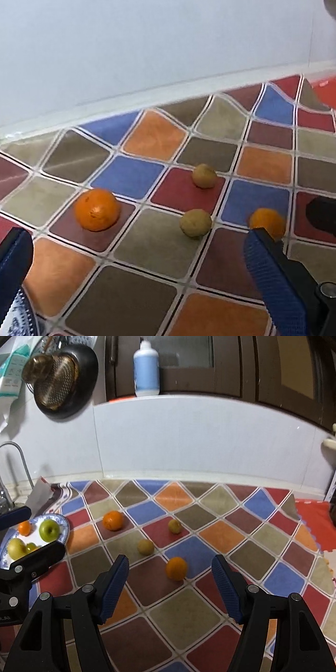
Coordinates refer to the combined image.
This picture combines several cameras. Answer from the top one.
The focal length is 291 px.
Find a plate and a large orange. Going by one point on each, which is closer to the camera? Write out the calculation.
Plate: pixel (29, 331), depth ≈ 17.3 cm
Large orange: pixel (96, 209), depth ≈ 26.0 cm
Comparison: 17.3 < 26.0
Closer: plate
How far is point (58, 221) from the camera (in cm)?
28.8
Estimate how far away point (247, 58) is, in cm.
45.2
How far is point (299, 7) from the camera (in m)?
0.439
